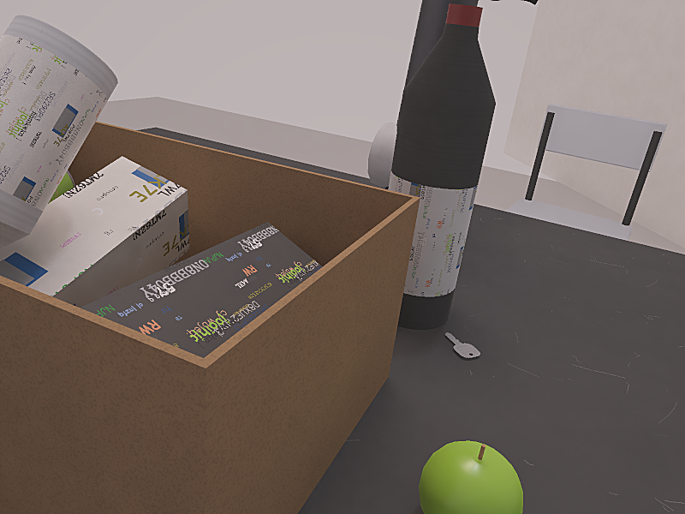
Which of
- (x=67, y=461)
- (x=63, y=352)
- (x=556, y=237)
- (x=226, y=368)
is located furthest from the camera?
(x=556, y=237)

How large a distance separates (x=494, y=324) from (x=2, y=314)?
1.568 feet

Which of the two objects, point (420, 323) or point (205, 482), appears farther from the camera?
point (420, 323)

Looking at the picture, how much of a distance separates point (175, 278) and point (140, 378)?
0.425 feet

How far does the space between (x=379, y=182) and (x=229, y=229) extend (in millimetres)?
251

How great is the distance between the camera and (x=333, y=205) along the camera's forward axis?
0.44 m

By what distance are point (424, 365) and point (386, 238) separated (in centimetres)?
19.2

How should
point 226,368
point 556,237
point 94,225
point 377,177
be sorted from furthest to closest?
point 556,237, point 377,177, point 94,225, point 226,368

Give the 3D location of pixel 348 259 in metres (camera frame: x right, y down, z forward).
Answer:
(0.003, 0.002, 0.296)

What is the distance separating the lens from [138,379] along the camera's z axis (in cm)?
20.8

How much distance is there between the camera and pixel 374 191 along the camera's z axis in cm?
41.9

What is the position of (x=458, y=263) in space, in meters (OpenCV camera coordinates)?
(0.120, 0.007, 0.547)

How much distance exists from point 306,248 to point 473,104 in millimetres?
194

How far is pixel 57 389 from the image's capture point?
0.23m

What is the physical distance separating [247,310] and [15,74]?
0.641 feet

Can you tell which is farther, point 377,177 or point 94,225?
point 377,177

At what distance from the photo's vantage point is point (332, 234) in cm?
44.8

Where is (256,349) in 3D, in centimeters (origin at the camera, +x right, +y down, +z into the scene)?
(-3.6, 3.9, 22.2)

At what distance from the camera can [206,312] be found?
32.2cm

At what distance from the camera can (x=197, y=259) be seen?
1.160 feet

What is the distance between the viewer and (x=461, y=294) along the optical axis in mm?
645

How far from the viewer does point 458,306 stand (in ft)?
2.02
